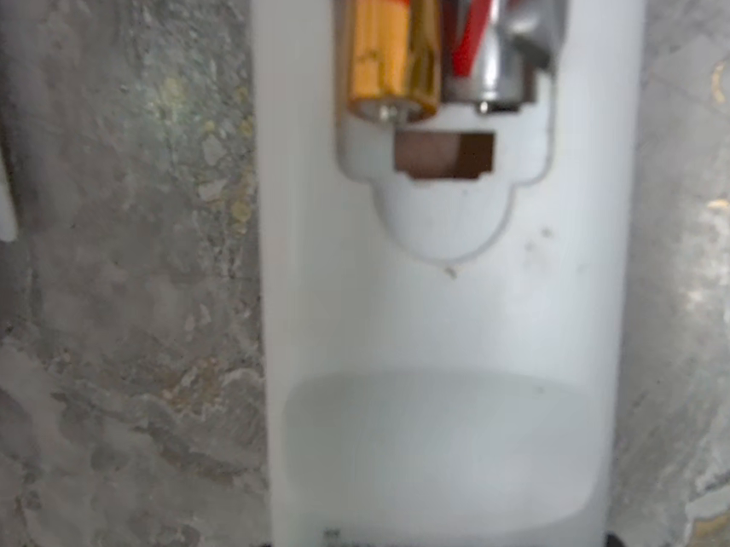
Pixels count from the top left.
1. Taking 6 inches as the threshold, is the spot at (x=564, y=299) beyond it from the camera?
No.
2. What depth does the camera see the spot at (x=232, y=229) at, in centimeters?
I'd estimate 11.3 centimeters.
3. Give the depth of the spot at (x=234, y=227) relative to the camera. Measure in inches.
Around 4.4 inches.
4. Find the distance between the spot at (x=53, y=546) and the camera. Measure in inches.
Depth: 6.3 inches.
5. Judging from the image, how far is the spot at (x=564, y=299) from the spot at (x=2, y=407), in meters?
Best guess: 0.136 meters.
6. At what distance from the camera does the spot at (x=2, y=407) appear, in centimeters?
The spot at (x=2, y=407) sits about 14.7 centimeters away.
